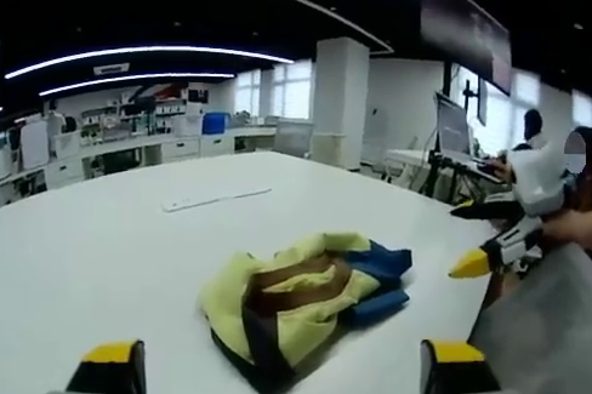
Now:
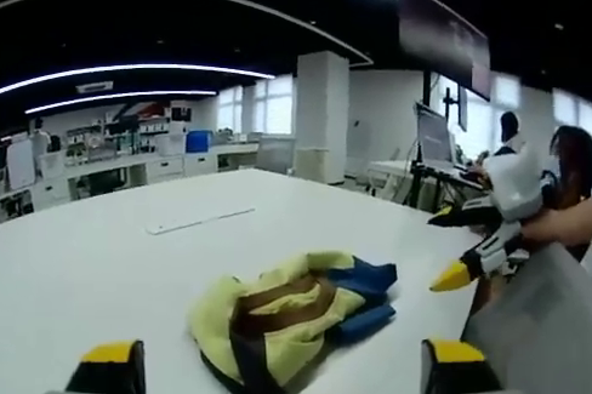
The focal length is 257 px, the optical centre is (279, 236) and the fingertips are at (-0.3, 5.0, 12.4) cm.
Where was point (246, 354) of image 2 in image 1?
[258, 333]
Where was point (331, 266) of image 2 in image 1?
[348, 247]
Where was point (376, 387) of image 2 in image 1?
[388, 371]
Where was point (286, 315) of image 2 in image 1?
[300, 294]
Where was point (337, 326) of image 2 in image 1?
[351, 309]
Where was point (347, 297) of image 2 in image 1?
[362, 280]
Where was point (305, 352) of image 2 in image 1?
[318, 332]
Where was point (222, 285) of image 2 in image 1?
[236, 262]
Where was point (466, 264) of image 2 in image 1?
[486, 253]
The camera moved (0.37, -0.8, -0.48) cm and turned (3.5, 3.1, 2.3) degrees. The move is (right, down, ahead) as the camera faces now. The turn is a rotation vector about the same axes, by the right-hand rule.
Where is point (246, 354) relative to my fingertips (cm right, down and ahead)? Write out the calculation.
Match in image 1: (258, 333)
Lens distortion: small
Corrected for the turn = (258, 333) rotated by (-3.5, -3.1, -2.3) degrees = (248, 353)
Disparity in x = 248 - 246 = 2 px, too small to triangulate
Depth ≈ 21.0 cm
Right of the camera ≈ -3.0 cm
Down from the camera ≈ 10.5 cm
From the fingertips = (right, down, depth) - fingertips = (-3.0, 10.5, 21.0) - (-0.3, 5.0, 12.4) = (-2.7, 5.5, 8.6) cm
Between the fingers? no
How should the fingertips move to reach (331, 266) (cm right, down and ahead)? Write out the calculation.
Match in image 1: (348, 247)
Lens distortion: small
Corrected for the turn = (348, 247) rotated by (-3.5, -3.1, -2.3) degrees = (334, 260)
Disparity in y = 260 - 266 = -6 px, too small to triangulate
Depth ≈ 35.2 cm
Right of the camera ≈ 7.3 cm
Down from the camera ≈ 4.2 cm
From the fingertips = (right, down, depth) - fingertips = (7.3, 4.2, 35.2) - (-0.3, 5.0, 12.4) = (7.6, -0.8, 22.8) cm
Between the fingers? no
